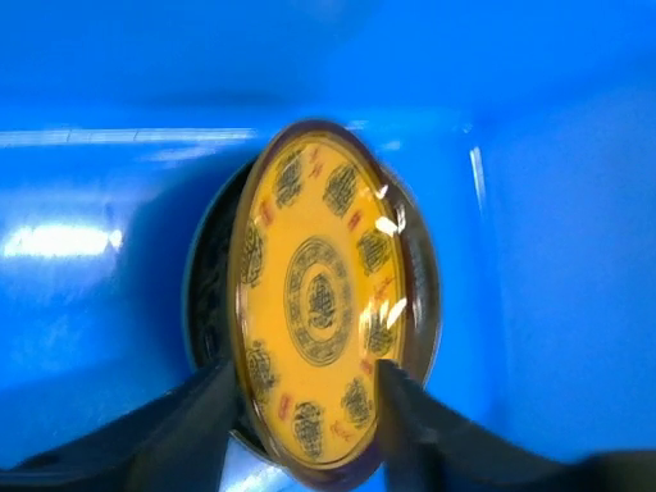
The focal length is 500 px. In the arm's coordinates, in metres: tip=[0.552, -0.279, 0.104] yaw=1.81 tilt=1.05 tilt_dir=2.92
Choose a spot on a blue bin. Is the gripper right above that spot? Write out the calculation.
Blue bin: at (551, 131)
Spot straight below the gripper: (247, 360)
Error right in the picture ≈ 0.190 m
Error up in the picture ≈ 0.122 m
Picture right, in the arm's axes = (cos(yaw), sin(yaw)) = (cos(1.81), sin(1.81)) = (-0.237, 0.972)
Picture up, in the arm's axes = (-sin(yaw), cos(yaw)) = (-0.972, -0.237)
Move = error right · picture right + error up · picture up = 0.190 · (-0.237, 0.972) + 0.122 · (-0.972, -0.237) = (-0.164, 0.156) m
Target = tip + move = (0.552, -0.279) + (-0.164, 0.156) = (0.388, -0.123) m
Length of the move = √((-0.164)² + 0.156²) = 0.226 m
Lined up (within 0.02 m)? 0.226 ≥ 0.02, so no
